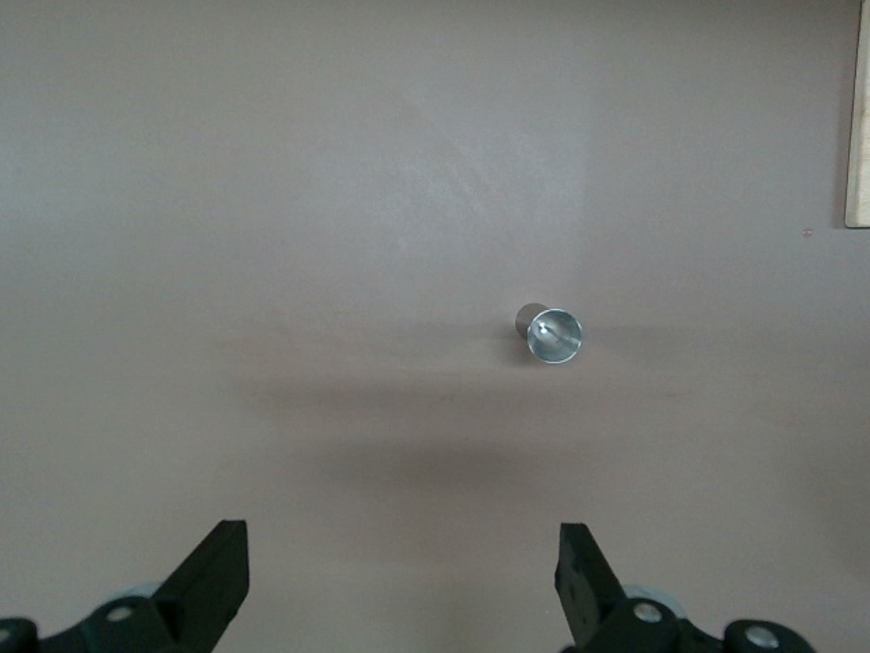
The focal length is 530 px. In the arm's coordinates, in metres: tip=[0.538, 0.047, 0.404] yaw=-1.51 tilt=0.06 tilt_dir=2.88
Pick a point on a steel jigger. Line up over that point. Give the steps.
Steel jigger: pixel (549, 332)
Going straight down, the gripper lands at: (437, 334)
Error right in the image ≈ 0.103 m
Error up in the image ≈ 0.014 m
Image right, in the arm's axes = (cos(yaw), sin(yaw)) = (cos(-1.51), sin(-1.51)) = (0.061, -0.998)
Image up, in the arm's axes = (-sin(yaw), cos(yaw)) = (0.998, 0.061)
Move = error right · image right + error up · image up = 0.103 · (0.061, -0.998) + 0.014 · (0.998, 0.061) = (0.020, -0.102) m
Goal = tip + move = (0.538, 0.047) + (0.020, -0.102) = (0.558, -0.055) m
Distance to move = √(0.020² + (-0.102)²) = 0.104 m
Lined up to begin with (within 0.02 m)? 0.104 ≥ 0.02, so no
